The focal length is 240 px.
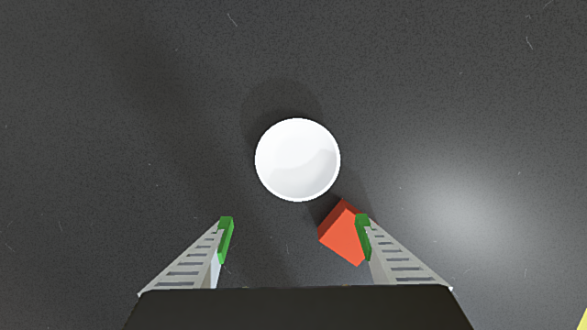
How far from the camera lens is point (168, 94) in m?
0.254

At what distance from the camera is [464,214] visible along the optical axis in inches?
10.67

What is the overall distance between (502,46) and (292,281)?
33.4cm

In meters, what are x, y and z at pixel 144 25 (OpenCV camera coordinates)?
(-0.147, -0.138, 0.239)

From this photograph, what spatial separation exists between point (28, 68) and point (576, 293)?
26.21 inches

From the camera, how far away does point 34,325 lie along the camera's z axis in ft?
1.116

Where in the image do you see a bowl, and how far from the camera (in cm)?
(297, 159), 26.1 cm

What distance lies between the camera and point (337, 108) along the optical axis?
25.0cm

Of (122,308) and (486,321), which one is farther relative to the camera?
(122,308)

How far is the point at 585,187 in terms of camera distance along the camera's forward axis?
25.8 centimetres

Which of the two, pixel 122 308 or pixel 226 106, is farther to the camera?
pixel 122 308

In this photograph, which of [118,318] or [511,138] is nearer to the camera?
[511,138]

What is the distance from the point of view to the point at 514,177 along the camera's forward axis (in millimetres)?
258

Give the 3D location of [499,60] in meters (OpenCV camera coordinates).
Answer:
(0.197, -0.100, 0.232)

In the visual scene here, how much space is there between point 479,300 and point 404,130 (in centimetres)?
23.5

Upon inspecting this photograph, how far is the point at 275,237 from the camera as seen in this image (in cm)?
28.9

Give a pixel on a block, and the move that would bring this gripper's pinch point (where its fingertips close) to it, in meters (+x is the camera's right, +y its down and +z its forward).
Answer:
(342,232), offset (0.051, 0.039, 0.114)

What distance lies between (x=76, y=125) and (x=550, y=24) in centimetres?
48.4

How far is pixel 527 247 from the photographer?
10.91 inches
